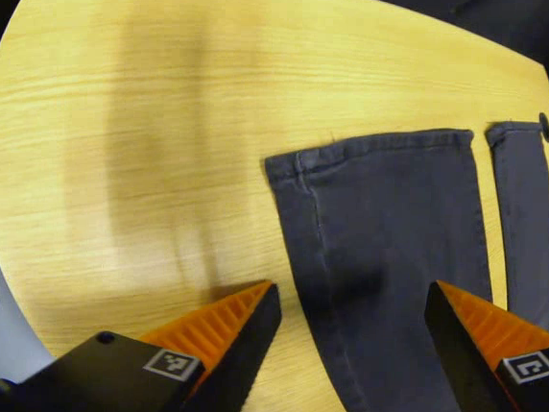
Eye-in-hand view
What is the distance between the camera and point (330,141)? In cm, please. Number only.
17.4

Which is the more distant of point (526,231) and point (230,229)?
point (526,231)

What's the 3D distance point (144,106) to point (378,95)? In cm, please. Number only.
15.1

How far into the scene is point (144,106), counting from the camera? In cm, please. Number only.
13.8

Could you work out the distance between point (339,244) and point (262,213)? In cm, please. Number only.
4.8

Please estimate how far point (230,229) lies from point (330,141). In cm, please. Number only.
8.1

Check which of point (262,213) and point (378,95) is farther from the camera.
point (378,95)

